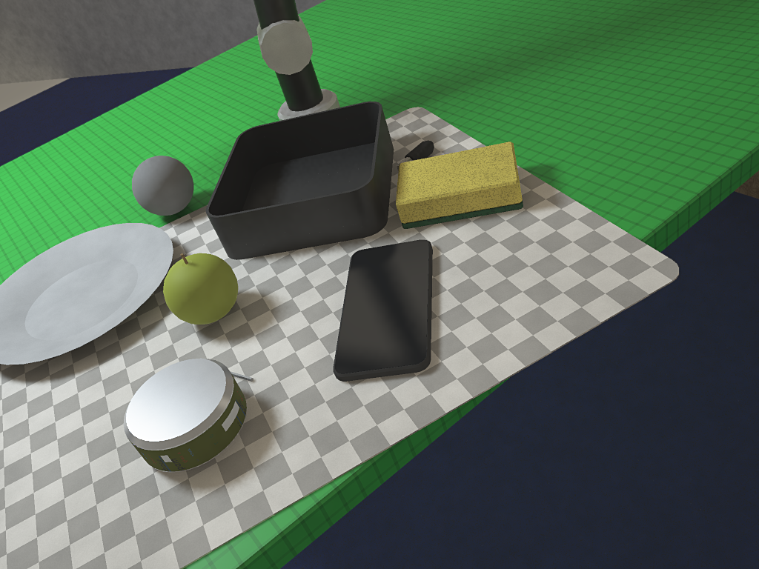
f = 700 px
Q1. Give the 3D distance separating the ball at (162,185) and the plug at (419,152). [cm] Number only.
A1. 27.8

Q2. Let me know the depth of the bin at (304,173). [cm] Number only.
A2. 78.4

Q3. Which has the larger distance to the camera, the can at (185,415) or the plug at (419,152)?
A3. plug

